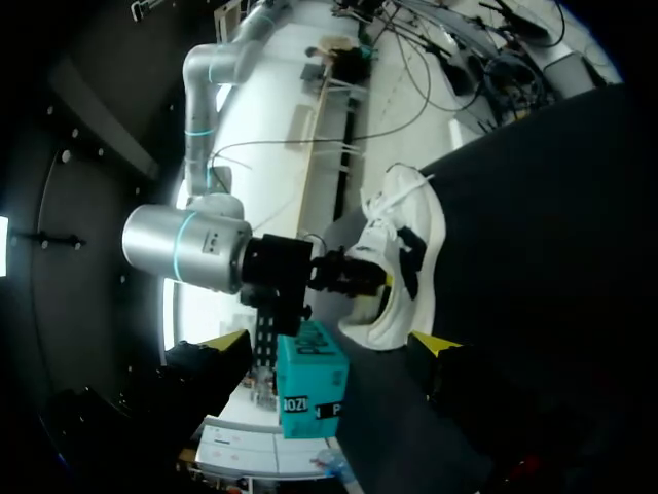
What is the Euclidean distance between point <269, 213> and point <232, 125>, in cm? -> Around 179.1 cm.
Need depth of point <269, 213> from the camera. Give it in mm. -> Around 3157 mm.
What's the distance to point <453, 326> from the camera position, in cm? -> Around 22.7 cm.
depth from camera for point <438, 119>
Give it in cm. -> Around 130.6 cm.
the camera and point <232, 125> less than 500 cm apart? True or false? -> True.
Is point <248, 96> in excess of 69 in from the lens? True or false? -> True.
